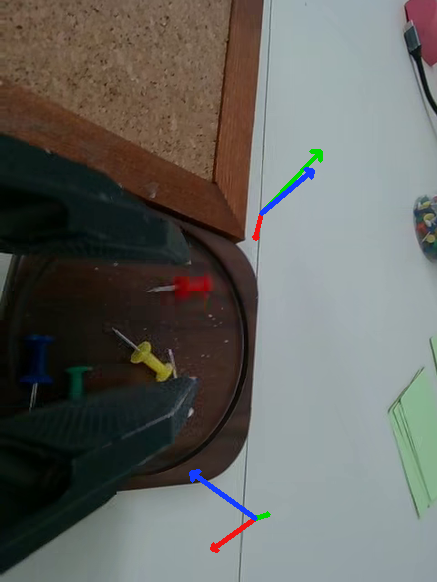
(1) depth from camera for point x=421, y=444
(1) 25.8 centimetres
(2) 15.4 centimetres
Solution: 1
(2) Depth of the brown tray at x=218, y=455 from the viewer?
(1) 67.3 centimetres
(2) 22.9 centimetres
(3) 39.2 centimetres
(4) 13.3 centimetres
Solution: 4
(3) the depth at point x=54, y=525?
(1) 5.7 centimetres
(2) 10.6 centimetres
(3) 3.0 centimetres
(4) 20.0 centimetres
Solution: 1
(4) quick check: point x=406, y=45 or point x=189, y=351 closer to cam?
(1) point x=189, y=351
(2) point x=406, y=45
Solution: 1
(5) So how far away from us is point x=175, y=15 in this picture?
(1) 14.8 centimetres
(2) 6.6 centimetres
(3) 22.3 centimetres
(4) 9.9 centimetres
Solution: 1
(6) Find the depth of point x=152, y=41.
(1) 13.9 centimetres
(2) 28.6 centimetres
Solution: 1
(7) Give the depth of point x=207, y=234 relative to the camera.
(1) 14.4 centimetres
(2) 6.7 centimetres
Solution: 1
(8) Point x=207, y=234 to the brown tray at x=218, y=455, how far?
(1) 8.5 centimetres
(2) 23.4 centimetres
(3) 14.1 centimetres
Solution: 1
